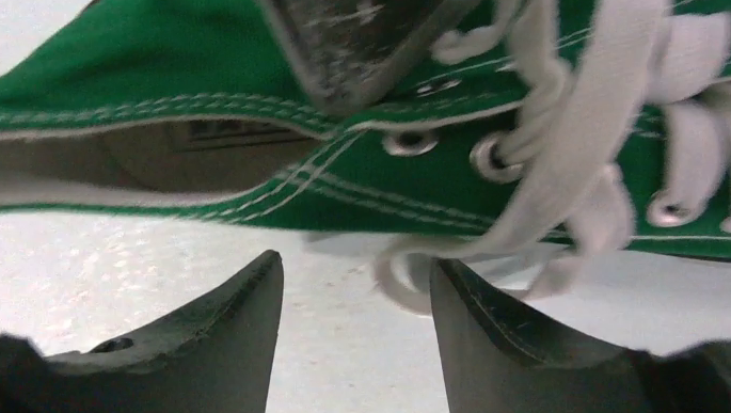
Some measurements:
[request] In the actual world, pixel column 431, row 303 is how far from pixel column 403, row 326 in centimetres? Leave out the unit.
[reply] 1.8
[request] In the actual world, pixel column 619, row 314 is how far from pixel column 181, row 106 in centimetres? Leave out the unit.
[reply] 14.5
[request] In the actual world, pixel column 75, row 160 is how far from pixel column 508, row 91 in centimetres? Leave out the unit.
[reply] 9.3
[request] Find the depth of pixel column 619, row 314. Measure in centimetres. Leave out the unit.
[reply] 15.0
